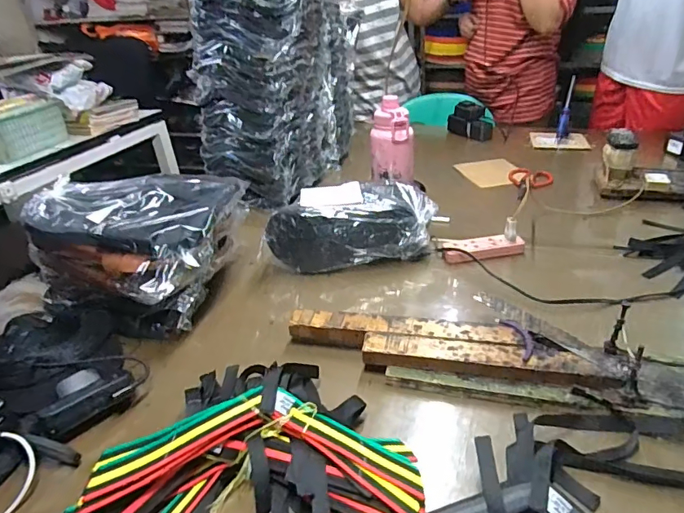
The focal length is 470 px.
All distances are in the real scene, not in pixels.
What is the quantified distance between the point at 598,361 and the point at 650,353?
0.307 ft

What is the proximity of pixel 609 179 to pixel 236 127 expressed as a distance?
885 millimetres

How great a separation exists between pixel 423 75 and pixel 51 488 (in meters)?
2.58

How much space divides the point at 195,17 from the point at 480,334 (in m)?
0.93

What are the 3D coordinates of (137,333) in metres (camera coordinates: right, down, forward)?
(-0.320, 0.120, 0.753)

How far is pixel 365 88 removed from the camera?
1.83 meters

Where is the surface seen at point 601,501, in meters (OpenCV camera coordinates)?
(0.263, 0.249, 0.462)

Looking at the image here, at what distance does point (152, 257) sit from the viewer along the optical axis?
0.64 meters

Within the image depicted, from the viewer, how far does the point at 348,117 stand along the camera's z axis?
1.39 m

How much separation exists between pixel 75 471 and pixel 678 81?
176.8 cm

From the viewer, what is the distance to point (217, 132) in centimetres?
114.4

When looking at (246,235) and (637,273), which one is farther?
(246,235)

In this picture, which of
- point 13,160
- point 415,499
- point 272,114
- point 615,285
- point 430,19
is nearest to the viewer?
point 415,499

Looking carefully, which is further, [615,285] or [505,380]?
[615,285]

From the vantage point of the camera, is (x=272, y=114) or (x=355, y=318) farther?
(x=272, y=114)

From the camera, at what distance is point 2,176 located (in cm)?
141.4

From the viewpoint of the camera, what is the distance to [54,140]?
1.59 metres

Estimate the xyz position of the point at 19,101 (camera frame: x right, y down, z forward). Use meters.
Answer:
(-1.022, -0.493, 1.547)

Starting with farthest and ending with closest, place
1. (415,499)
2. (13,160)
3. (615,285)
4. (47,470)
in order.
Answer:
(13,160) → (615,285) → (47,470) → (415,499)

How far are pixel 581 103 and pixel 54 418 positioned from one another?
8.028 ft

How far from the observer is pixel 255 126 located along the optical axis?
1.05 m

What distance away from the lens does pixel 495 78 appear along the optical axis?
5.393ft

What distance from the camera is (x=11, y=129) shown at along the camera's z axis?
1.47 metres
